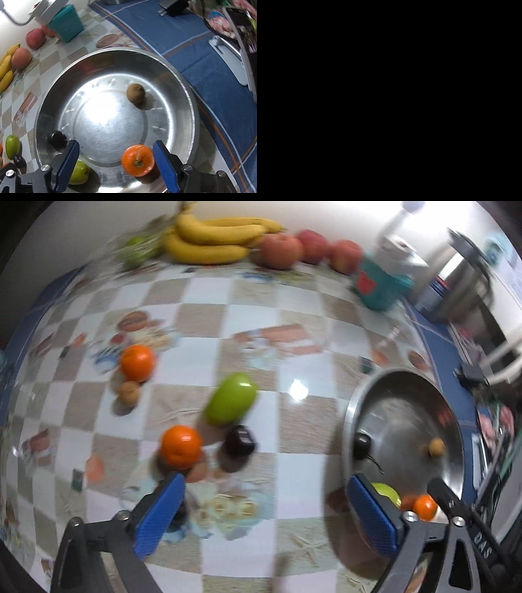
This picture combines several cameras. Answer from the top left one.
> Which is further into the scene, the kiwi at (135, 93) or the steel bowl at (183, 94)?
The kiwi, it's more distant.
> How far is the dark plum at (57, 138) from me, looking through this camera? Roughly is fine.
It's about 18 centimeters away.
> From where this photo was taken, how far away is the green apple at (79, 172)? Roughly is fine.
It's about 14 centimeters away.
